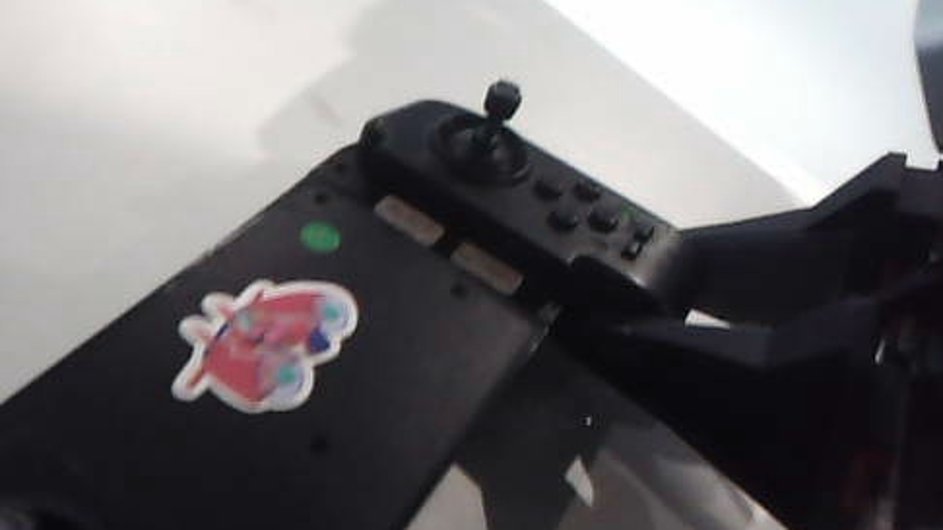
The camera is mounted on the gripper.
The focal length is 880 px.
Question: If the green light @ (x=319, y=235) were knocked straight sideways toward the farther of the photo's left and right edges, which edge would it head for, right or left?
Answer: Right.

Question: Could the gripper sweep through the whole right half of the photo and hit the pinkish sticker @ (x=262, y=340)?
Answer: No.

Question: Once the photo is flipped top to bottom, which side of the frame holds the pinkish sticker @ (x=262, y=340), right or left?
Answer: Left.

